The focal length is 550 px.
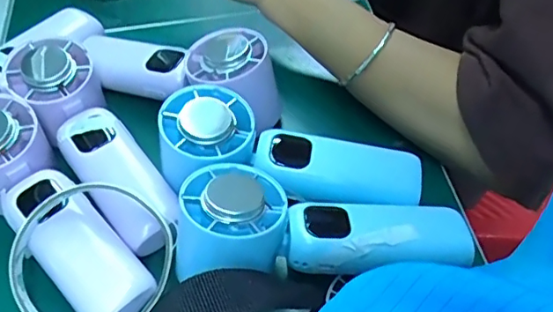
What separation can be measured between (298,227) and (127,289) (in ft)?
0.314

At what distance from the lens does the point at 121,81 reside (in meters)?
0.371

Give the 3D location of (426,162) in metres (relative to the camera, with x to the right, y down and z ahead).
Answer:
(0.096, 0.004, 0.353)

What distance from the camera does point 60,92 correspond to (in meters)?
0.337

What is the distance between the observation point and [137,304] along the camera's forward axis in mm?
287

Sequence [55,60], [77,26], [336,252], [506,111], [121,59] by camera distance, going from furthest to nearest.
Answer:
[77,26] > [121,59] > [55,60] > [506,111] > [336,252]

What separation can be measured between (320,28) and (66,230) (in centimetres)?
19.5

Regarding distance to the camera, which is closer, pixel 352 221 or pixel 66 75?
pixel 352 221

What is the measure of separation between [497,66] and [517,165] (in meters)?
0.057

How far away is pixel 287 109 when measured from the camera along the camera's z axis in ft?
1.402

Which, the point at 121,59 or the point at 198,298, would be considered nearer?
the point at 198,298

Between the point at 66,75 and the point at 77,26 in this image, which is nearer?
the point at 66,75

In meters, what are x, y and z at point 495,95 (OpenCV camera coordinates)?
(0.123, -0.034, 0.309)

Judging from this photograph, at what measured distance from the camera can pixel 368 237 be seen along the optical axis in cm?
28.1

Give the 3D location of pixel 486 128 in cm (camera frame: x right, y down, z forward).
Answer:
(11.9, -1.6, 31.3)

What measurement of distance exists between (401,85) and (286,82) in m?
0.116

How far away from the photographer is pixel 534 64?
300 millimetres

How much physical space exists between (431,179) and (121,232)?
7.58 inches

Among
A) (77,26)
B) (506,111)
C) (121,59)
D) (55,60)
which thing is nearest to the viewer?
(506,111)

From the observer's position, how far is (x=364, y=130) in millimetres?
379

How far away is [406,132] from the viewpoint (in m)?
0.355

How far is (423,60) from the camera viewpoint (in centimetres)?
33.5

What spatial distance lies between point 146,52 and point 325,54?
0.403ft
